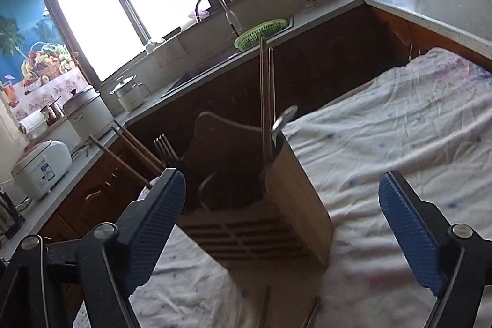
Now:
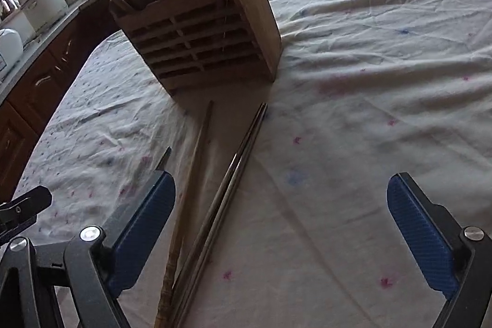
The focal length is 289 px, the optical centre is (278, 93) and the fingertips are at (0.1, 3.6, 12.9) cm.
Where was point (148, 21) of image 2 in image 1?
[198, 222]
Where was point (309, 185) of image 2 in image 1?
out of view
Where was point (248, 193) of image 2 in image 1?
out of view
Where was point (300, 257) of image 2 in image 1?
out of view
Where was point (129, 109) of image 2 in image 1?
[188, 276]
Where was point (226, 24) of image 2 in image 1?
[276, 233]
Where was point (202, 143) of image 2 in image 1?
out of view
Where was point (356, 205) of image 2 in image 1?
out of view
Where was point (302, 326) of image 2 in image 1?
out of view
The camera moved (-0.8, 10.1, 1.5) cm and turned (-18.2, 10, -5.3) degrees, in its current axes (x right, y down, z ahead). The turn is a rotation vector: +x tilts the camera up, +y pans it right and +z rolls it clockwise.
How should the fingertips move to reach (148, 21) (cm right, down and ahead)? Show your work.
Match in image 1: (198, 222)
Lens distortion: too large to triangulate
Estimated depth ≈ 24.6 cm
Right of the camera ≈ -12.3 cm
Down from the camera ≈ -6.8 cm
Offset = (right, down, depth) - fingertips = (-12.3, -6.8, 24.6) - (0.1, 3.6, 12.9) = (-12.4, -10.4, 11.7) cm
If I closed now, would that point be between the fingertips? no
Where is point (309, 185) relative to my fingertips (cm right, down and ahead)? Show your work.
Match in image 1: out of view, so can't triangulate
Estimated depth ≈ 18.1 cm
Right of the camera ≈ 2.0 cm
Down from the camera ≈ 6.0 cm
Offset = (right, down, depth) - fingertips = (2.0, 6.0, 18.1) - (0.1, 3.6, 12.9) = (1.9, 2.4, 5.2) cm
If I closed now, would that point be between the fingertips? no
